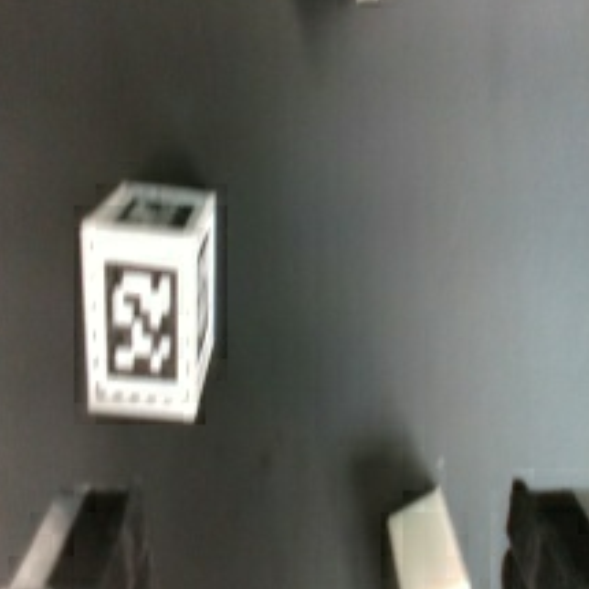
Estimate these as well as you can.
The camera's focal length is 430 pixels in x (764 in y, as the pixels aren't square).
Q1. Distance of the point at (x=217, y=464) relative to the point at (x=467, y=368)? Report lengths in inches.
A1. 3.7 in

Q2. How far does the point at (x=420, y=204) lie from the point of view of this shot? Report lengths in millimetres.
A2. 147 mm

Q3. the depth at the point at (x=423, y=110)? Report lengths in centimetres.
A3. 14.2 cm

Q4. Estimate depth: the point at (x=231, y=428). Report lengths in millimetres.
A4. 162 mm

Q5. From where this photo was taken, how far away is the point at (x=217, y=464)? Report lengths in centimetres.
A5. 16.5 cm

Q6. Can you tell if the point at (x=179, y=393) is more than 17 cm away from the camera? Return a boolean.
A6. False

